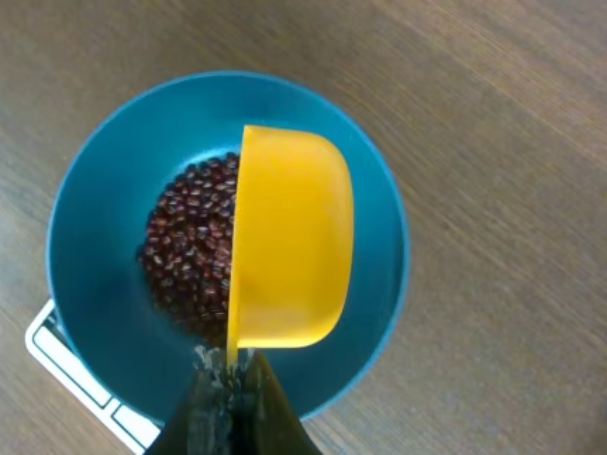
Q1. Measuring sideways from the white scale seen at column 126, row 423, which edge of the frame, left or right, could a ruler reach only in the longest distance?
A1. Right

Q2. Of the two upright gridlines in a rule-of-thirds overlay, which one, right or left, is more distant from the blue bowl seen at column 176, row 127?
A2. Right

